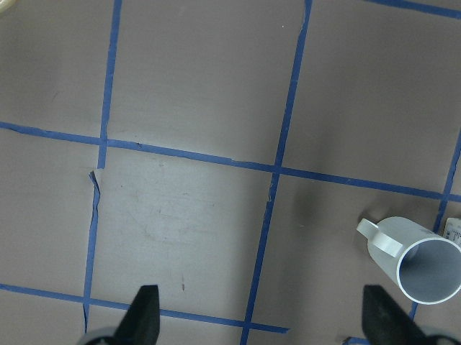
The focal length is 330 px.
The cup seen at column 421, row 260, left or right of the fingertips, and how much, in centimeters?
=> Right 24.3 centimeters
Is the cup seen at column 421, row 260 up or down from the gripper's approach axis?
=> Down
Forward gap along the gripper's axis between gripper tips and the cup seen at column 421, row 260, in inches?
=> Around 11.3 inches
